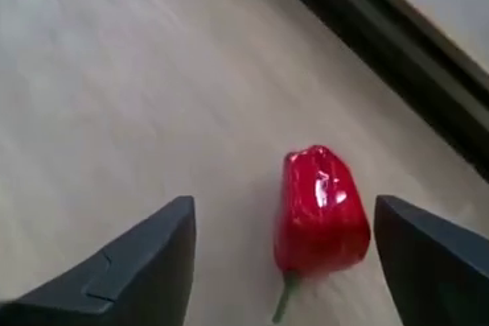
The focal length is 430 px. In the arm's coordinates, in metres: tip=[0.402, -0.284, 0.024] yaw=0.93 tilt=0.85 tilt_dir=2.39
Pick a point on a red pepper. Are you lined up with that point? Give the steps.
Red pepper: pixel (321, 239)
Where the gripper would land, going straight down: (289, 219)
Gap right in the picture ≈ 0.008 m
Gap up in the picture ≈ -0.005 m
Picture right, in the arm's axes = (cos(yaw), sin(yaw)) = (cos(0.93), sin(0.93)) = (0.598, 0.802)
Picture up, in the arm's axes = (-sin(yaw), cos(yaw)) = (-0.802, 0.598)
Move = gap right * picture right + gap up * picture up = 0.008 * (0.598, 0.802) + (-0.005) * (-0.802, 0.598) = (0.009, 0.003) m
New position = tip + move = (0.402, -0.284) + (0.009, 0.003) = (0.411, -0.281) m
Distance to move = sqrt(0.009^2 + 0.003^2) = 0.009 m
Lined up (within 0.02 m)? 0.009 < 0.02, so yes
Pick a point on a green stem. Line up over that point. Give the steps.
Green stem: pixel (290, 277)
Where the gripper would land, going straight down: (289, 219)
Gap right in the picture ≈ 0.003 m
Gap up in the picture ≈ -0.012 m
Picture right, in the arm's axes = (cos(yaw), sin(yaw)) = (cos(0.93), sin(0.93)) = (0.598, 0.802)
Picture up, in the arm's axes = (-sin(yaw), cos(yaw)) = (-0.802, 0.598)
Move = gap right * picture right + gap up * picture up = 0.003 * (0.598, 0.802) + (-0.012) * (-0.802, 0.598) = (0.011, -0.005) m
New position = tip + move = (0.402, -0.284) + (0.011, -0.005) = (0.413, -0.289) m
Distance to move = sqrt(0.011^2 + (-0.005)^2) = 0.012 m
Already lined up (within 0.02 m)? 0.012 < 0.02, so yes
